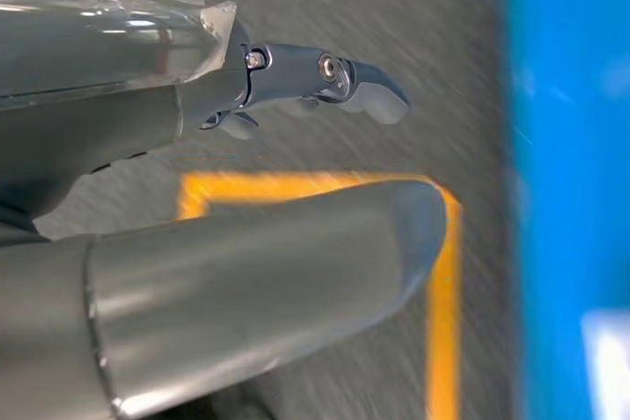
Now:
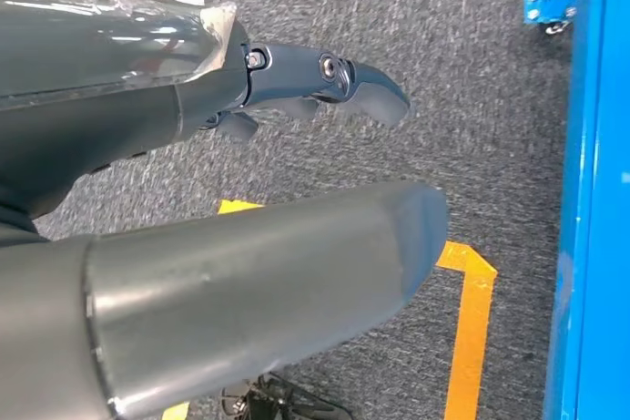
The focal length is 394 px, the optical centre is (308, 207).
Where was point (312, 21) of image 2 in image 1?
out of view
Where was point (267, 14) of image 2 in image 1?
out of view
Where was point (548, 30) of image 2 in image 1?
out of view
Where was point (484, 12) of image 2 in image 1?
out of view
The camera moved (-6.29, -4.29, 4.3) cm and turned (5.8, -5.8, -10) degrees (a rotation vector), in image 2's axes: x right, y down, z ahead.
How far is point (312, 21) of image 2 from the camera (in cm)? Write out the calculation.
In image 1: out of view, so can't triangulate
Depth ≈ 70.3 cm
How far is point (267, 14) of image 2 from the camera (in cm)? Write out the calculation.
In image 1: out of view, so can't triangulate
Depth ≈ 71.7 cm
